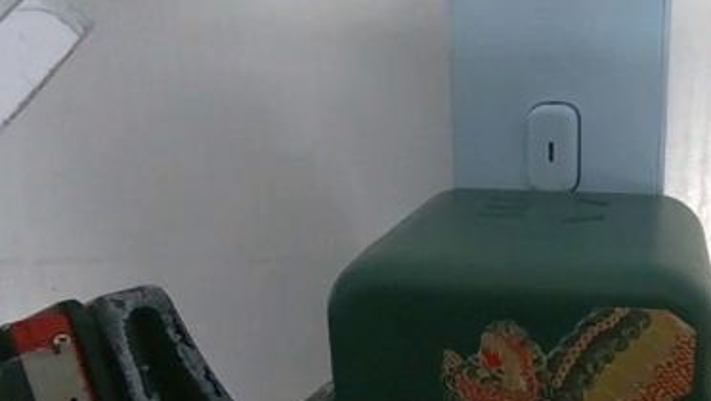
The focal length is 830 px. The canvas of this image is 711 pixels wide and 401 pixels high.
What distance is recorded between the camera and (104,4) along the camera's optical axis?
22.3 centimetres

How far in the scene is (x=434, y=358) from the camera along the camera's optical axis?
0.112 meters

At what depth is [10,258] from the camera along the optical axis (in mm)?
237

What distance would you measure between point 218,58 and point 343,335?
0.389 ft

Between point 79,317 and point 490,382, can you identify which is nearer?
point 490,382

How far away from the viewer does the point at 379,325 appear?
0.114 m

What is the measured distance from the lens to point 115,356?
132mm

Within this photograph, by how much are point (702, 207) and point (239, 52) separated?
0.119 metres

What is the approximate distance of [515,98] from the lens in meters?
0.155

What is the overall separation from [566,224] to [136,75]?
0.131 meters

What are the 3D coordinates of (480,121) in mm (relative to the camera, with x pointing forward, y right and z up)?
(158, 24, 15)

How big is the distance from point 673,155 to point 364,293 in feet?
0.379

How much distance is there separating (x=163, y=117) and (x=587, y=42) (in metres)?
0.114

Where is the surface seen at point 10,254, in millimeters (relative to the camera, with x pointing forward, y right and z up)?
(237, -86, -15)

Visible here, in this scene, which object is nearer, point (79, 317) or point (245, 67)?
point (79, 317)

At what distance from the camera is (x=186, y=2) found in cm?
21.8

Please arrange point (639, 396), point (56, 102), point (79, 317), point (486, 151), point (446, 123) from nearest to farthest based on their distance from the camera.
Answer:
point (639, 396) < point (79, 317) < point (486, 151) < point (446, 123) < point (56, 102)

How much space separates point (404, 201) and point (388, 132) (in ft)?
0.056

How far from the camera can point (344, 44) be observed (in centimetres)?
21.1

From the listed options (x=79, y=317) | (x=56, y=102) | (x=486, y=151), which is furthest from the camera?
(x=56, y=102)

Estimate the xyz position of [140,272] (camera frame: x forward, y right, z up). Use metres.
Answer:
(0.230, -0.053, -0.019)

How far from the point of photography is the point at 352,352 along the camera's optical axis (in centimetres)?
11.6

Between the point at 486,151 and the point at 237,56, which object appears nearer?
the point at 486,151
